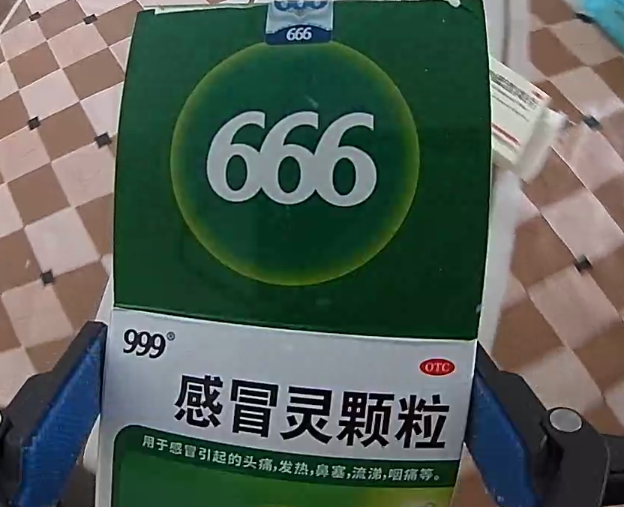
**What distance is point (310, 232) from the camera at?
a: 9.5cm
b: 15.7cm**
a

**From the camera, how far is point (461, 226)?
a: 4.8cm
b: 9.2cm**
b

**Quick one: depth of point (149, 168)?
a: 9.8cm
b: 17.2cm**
a

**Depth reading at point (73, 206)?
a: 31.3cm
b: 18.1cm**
a

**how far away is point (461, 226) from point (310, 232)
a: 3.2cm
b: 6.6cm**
a

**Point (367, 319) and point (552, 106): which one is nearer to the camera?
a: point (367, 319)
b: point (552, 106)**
a

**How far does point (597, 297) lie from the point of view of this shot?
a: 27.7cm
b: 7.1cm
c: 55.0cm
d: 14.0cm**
a

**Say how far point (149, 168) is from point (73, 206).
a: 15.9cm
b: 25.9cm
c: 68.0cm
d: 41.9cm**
b

